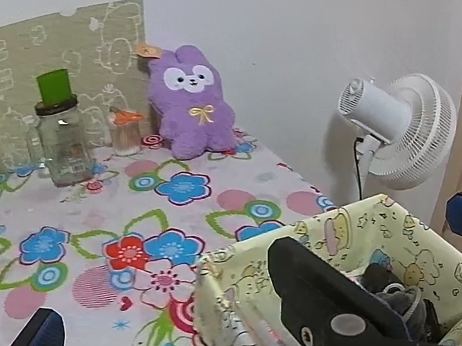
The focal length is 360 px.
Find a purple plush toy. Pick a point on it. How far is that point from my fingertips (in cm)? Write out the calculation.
Where the fingertips would meet: pixel (193, 308), depth ≈ 13.1 cm
Purple plush toy: pixel (184, 86), depth ≈ 59.2 cm
Forward = object depth - fingertip depth = 59.2 - 13.1 = 46.1 cm
Right of the fingertips ≈ -1.5 cm
Down from the fingertips ≈ -25.8 cm
Straight-line distance = √(forward² + right² + down²) = √(46.1² + (-1.5)² + (-25.8)²) = 52.8 cm
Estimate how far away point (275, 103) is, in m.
0.79
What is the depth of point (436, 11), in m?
0.77
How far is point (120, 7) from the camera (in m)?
0.57
